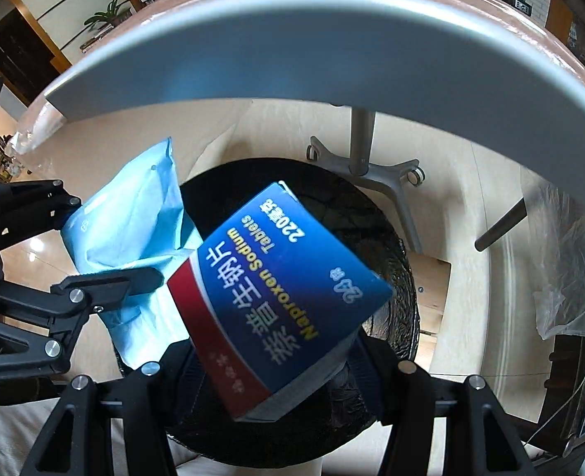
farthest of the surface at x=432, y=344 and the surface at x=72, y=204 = the surface at x=432, y=344
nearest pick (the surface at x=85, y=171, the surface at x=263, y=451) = the surface at x=263, y=451
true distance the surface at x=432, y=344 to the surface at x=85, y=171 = 190.8 cm
